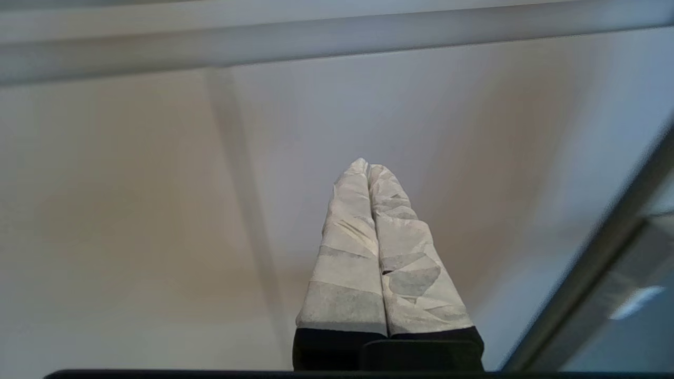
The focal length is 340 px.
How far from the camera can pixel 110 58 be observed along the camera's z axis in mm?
226

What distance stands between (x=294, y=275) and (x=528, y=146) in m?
0.322

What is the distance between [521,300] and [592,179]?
27.3cm

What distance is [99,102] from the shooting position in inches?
9.80

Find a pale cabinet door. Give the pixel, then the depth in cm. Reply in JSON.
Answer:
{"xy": [132, 210], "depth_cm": 32.4}

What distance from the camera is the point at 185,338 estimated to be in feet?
1.436

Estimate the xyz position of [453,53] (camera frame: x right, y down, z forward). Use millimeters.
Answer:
(103, -124, 303)

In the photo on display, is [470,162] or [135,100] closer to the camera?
[135,100]

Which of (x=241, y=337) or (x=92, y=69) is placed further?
(x=241, y=337)

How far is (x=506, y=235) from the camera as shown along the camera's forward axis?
501 millimetres

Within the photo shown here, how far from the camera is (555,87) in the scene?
35.8 centimetres

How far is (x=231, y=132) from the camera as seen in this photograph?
0.301 m

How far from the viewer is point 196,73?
261 millimetres

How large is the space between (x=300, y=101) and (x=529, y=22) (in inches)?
8.58

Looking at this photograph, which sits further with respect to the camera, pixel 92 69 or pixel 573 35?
pixel 573 35

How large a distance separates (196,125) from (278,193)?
0.338 feet

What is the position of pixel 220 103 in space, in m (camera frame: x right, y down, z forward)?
(-0.096, -0.074, 0.282)

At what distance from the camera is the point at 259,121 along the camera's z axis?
29.9 cm
